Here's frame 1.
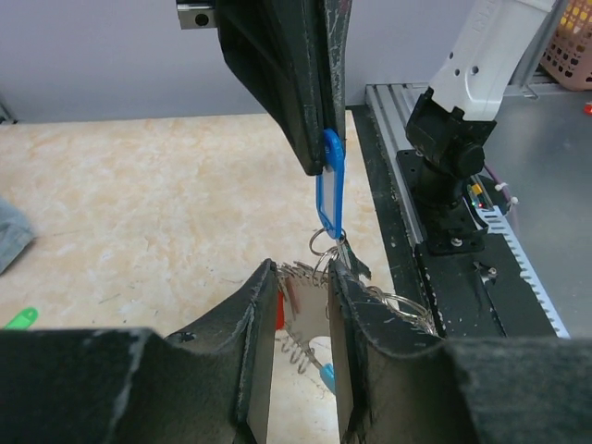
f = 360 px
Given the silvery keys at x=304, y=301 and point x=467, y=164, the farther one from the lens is point x=467, y=164.
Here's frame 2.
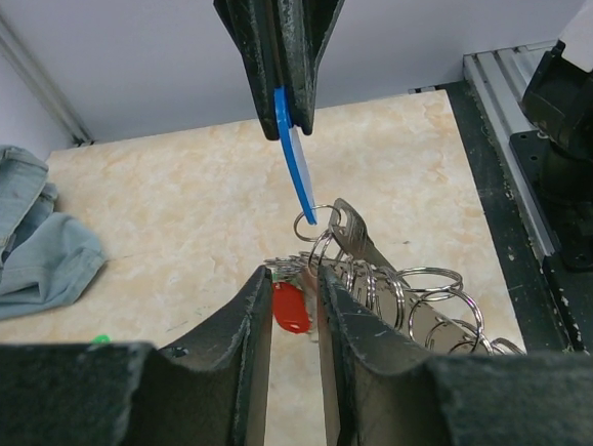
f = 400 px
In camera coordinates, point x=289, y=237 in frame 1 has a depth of 47.2 cm.
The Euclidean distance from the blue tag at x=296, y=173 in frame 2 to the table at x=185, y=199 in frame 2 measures 48.3 cm.
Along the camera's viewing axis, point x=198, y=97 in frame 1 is 71.3 cm out.
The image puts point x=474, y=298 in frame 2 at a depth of 37.1 cm.
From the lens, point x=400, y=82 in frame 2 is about 67.7 cm away.
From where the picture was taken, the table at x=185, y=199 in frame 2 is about 56.4 cm away.
